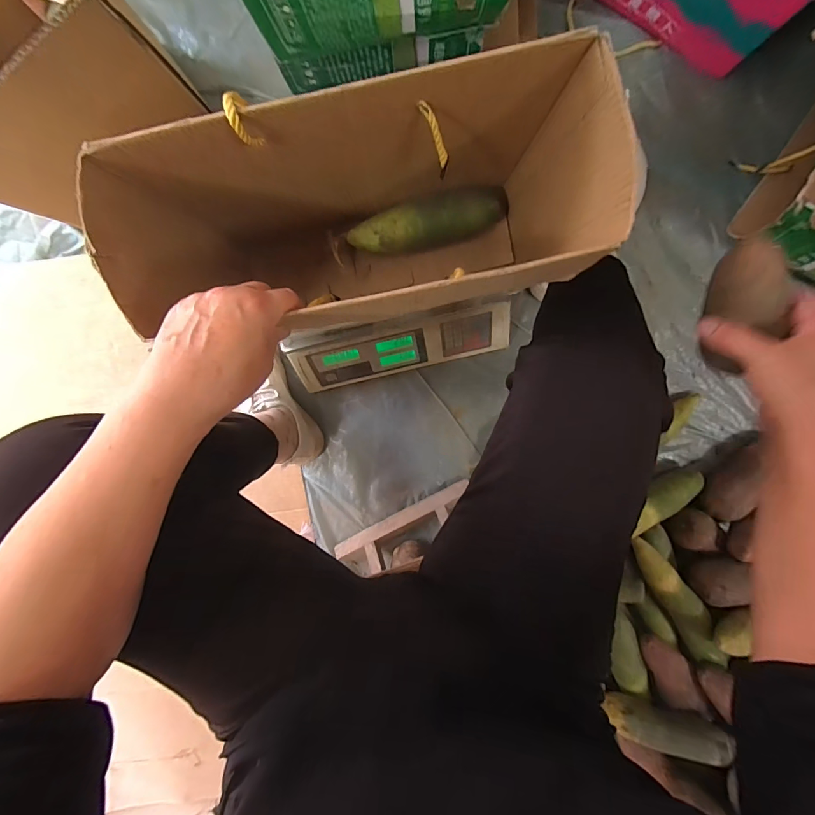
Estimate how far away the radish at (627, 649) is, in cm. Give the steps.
Endpoints: (618, 603), (645, 695)
Real size ≈ 15.4 cm
Apparent size = √((645 - 618)² + (695 - 603)²) = 96 px
Focal length ≈ 390 px
Distance from the camera = focal length × real size / apparent size = 390 × 15.4 / 96 = 62.6 cm
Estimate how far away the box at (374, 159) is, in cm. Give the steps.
Endpoints: (93, 263), (637, 141)
Real size ≈ 56.5 cm
Apparent size = √((637 - 93)² + (263 - 141)²) = 558 px
Distance from the camera = focal length × real size / apparent size = 390 × 56.5 / 558 = 39.5 cm
